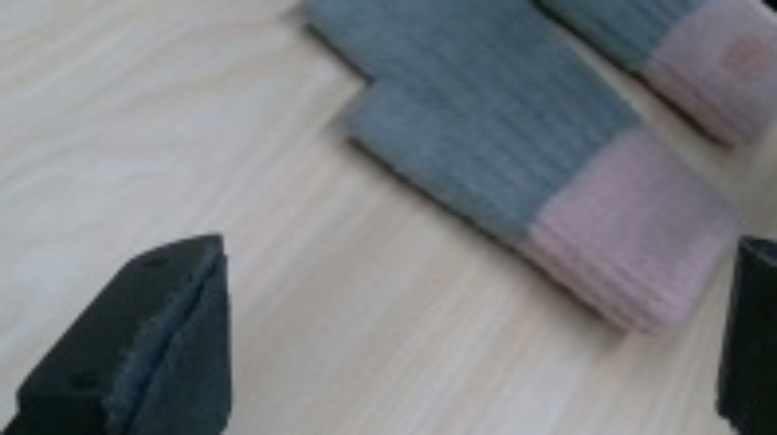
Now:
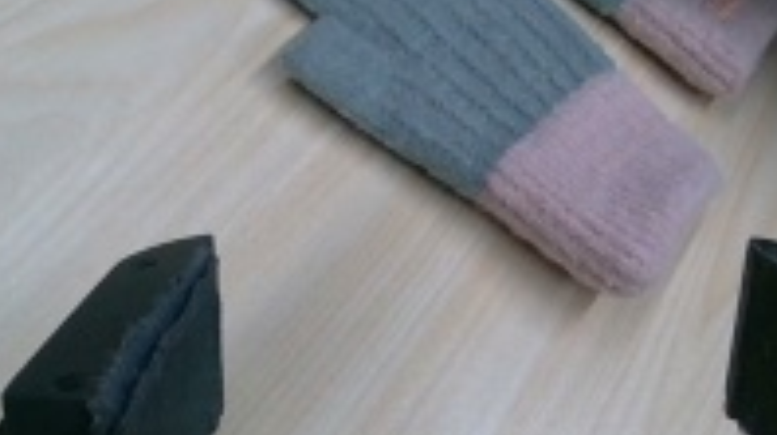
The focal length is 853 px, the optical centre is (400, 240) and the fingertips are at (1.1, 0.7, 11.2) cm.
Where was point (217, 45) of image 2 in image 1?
[284, 107]
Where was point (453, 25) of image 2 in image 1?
[494, 86]
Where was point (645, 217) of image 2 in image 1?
[671, 263]
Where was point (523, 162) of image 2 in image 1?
[560, 213]
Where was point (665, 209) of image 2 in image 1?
[689, 256]
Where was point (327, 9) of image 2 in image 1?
[382, 73]
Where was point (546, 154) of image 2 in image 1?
[580, 205]
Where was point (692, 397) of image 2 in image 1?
[715, 427]
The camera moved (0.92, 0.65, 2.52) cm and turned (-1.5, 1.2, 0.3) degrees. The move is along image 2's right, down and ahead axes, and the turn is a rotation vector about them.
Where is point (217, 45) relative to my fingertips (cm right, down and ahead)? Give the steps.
Same point in image 1: (284, 107)
Lens distortion: small
With the camera's turn undone = (284, 107) rotated by (1.5, -1.2, -0.3) degrees = (264, 84)
Disparity in x = 264 − 217 = 47 px
Pixels from centre = 264 − 400 = -136 px
Depth = (focal length × move right − pixels from centre × move ahead) / disparity = (853 × 0.92 − (-136) × 2.52) / 47 = (784.76 − (-342.72)) / 47 = 1127.48 / 47 = 24.0 cm
Right of the camera = (x − centre x) × depth / focal length = (217 − 400) × 24.0 / 853 = -5.1 cm
Down from the camera = (y − centre y) × depth / focal length = (45 − 240) × 24.0 / 853 = -5.5 cm
From the fingertips = (right, down, depth) − fingertips = (-5.1, -5.5, 24.0) − (1.1, 0.7, 11.2) = (-6.2, -6.2, 12.8) cm
Would the fingertips close on that exact spot? no
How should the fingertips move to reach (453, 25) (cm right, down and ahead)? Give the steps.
Same point in image 1: (494, 86)
Lens distortion: small
With the camera's turn undone = (494, 86) rotated by (1.5, -1.2, -0.3) degrees = (476, 63)
Disparity in y = 63 − 25 = 38 px
Pixels from centre = 63 − 240 = -177 px
Depth = (focal length × move down − pixels from centre × move ahead) / disparity = (853 × 0.65 − (-177) × 2.52) / 38 = (554.45 − (-446.04)) / 38 = 1000.49 / 38 = 26.3 cm
Right of the camera = (x − centre x) × depth / focal length = (453 − 400) × 26.3 / 853 = 1.6 cm
Down from the camera = (y − centre y) × depth / focal length = (25 − 240) × 26.3 / 853 = -6.6 cm
From the fingertips = (right, down, depth) − fingertips = (1.6, -6.6, 26.3) − (1.1, 0.7, 11.2) = (0.5, -7.3, 15.1) cm
Would the fingertips close on that exact spot? no
